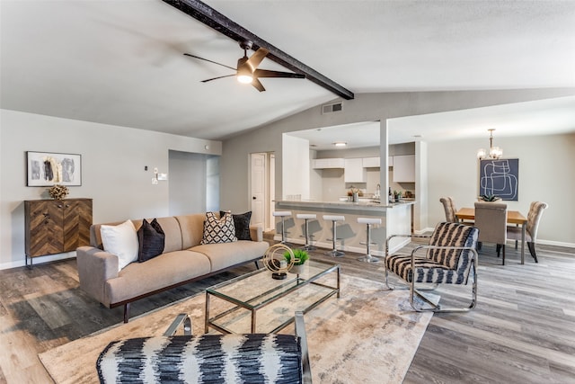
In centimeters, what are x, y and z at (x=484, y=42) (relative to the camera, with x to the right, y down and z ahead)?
(191, -144, 273)

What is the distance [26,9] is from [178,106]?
2.58m

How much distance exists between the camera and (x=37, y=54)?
308cm

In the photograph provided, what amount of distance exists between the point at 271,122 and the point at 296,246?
2.90 meters

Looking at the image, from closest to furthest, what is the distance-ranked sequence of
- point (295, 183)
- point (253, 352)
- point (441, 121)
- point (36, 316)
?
point (253, 352) < point (36, 316) < point (441, 121) < point (295, 183)

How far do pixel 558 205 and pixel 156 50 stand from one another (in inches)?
311

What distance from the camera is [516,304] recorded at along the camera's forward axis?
309cm

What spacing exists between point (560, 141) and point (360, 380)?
22.5ft

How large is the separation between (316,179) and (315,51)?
6001 mm

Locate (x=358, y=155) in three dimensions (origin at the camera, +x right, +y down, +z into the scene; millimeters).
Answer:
(2168, -1132, 8664)

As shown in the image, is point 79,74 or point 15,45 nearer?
point 15,45

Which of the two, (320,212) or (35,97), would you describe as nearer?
(35,97)

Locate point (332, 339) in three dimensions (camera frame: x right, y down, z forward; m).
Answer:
(0.39, 1.26, 2.41)

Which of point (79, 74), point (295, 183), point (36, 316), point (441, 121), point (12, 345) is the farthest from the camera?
point (295, 183)

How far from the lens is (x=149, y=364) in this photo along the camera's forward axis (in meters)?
0.90

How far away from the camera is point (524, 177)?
624cm

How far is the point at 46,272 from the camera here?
420 cm

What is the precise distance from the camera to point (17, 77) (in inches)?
138

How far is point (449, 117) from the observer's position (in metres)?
4.73

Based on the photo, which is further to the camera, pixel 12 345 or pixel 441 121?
pixel 441 121

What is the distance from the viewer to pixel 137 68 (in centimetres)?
363

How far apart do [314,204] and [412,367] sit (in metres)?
3.92

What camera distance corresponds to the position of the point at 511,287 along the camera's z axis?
11.7 ft
